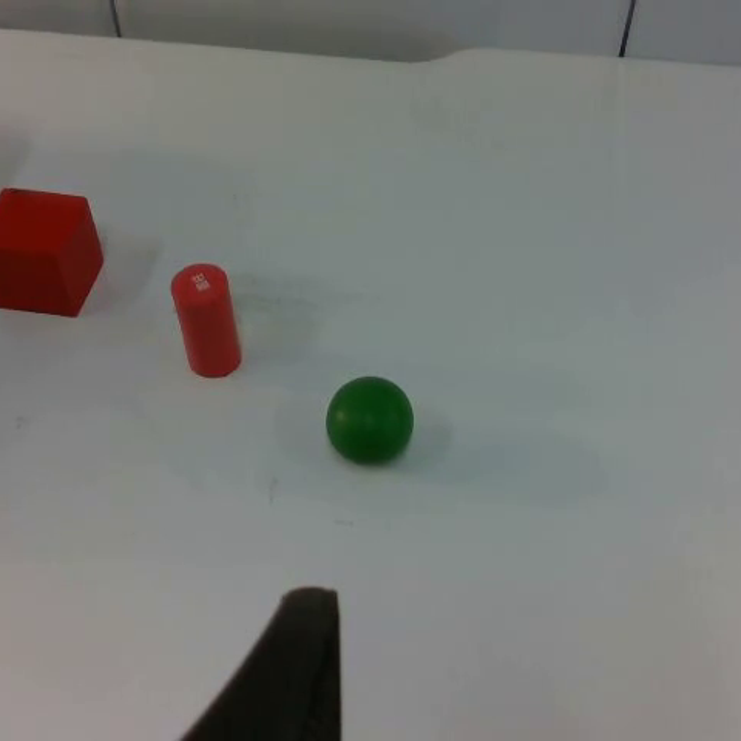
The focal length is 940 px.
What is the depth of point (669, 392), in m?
0.506
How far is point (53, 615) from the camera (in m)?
0.419
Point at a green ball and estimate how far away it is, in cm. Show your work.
Position in the image: (369, 420)
Edge pixels: (326, 421), (414, 421)
Span in pixels = 414 - 326 = 88 px
Actual span ≈ 4.3 cm
Distance from the camera = focal length * actual span / span in pixels = 940 * 4.3 / 88 = 45.9 cm
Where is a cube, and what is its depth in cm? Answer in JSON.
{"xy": [37, 252], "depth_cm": 50.4}
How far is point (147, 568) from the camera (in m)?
0.435
